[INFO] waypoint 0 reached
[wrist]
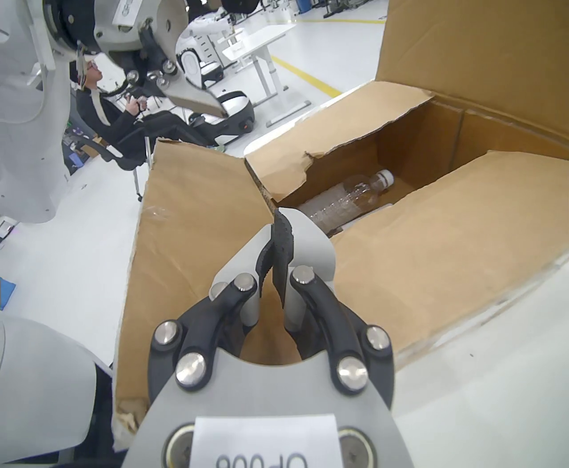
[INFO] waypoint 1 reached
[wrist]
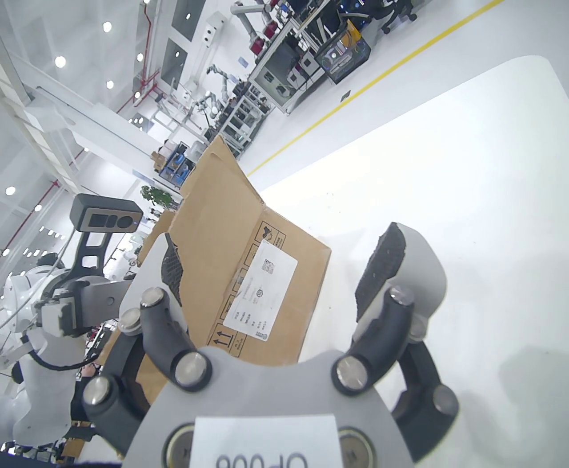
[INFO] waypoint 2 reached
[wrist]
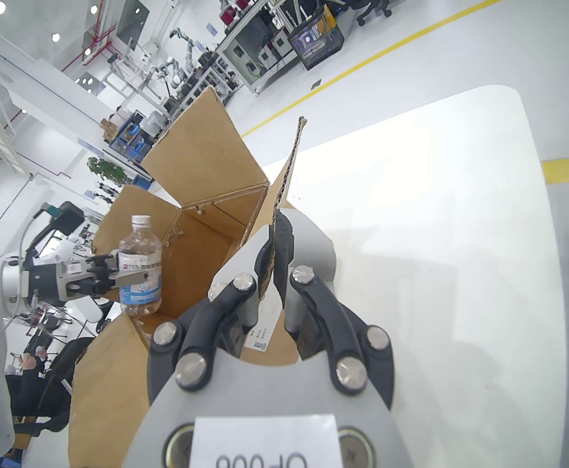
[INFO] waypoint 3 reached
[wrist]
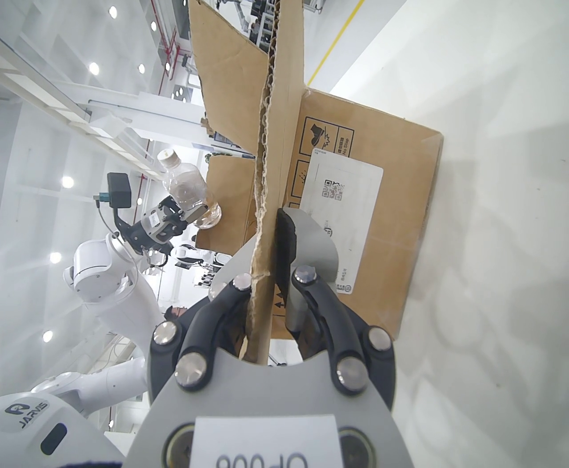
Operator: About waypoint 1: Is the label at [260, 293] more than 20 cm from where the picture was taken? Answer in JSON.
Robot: {"answer": true}
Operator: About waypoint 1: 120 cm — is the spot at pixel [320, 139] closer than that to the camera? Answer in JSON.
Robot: {"answer": false}
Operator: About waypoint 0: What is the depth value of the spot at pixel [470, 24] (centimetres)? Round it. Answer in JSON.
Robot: {"answer_cm": 18}
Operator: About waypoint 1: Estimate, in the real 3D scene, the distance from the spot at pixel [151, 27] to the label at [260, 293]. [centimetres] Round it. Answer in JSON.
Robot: {"answer_cm": 878}
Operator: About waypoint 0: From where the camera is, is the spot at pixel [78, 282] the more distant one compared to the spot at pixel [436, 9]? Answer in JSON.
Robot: {"answer": true}
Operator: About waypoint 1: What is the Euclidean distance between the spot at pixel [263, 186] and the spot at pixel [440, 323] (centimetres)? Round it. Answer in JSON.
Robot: {"answer_cm": 279}
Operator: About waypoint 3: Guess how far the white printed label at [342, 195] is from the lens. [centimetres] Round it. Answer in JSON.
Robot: {"answer_cm": 20}
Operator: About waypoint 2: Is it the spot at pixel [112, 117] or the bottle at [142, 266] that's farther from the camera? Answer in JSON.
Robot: {"answer": "spot at pixel [112, 117]"}
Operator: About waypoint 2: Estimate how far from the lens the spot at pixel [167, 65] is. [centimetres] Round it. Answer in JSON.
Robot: {"answer_cm": 434}
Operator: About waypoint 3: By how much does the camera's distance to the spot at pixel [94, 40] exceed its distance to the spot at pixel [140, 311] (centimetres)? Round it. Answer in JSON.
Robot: {"answer_cm": 437}
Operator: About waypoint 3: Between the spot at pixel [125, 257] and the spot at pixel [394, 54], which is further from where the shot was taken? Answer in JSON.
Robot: {"answer": "spot at pixel [125, 257]"}
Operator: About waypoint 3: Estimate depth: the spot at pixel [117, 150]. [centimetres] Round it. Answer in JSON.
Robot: {"answer_cm": 611}
